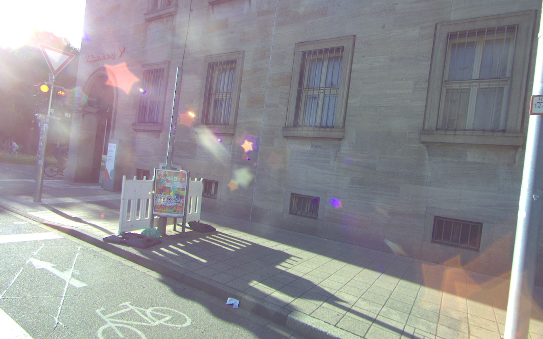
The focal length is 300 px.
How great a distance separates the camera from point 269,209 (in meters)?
8.06

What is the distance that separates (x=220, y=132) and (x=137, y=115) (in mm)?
4385

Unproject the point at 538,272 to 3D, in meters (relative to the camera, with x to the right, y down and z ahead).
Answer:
(2.75, 1.02, 2.98)

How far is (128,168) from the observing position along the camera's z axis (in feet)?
38.2

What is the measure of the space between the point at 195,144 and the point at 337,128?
4836 millimetres

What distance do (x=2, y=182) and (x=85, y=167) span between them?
2904mm

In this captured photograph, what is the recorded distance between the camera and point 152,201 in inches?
228

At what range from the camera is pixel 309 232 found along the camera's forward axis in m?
7.36

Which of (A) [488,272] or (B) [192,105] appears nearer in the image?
(A) [488,272]

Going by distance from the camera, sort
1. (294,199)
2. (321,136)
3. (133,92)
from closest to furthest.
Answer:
(321,136) < (294,199) < (133,92)

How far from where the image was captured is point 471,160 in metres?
5.70

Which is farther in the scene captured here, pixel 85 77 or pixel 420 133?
pixel 85 77

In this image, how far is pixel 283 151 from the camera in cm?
799

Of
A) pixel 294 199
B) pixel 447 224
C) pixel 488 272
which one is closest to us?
pixel 488 272

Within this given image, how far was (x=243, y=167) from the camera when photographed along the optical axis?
866cm

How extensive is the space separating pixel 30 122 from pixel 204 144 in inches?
1733

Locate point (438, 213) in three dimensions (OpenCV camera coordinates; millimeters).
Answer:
(3377, 859, 5910)

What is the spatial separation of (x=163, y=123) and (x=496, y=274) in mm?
10190

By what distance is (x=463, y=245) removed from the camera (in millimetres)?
5713

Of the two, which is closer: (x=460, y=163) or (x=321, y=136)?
(x=460, y=163)

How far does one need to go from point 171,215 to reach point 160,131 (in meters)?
5.69

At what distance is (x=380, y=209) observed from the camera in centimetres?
652

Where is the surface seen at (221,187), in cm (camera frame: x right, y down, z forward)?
(-152, 53, 904)
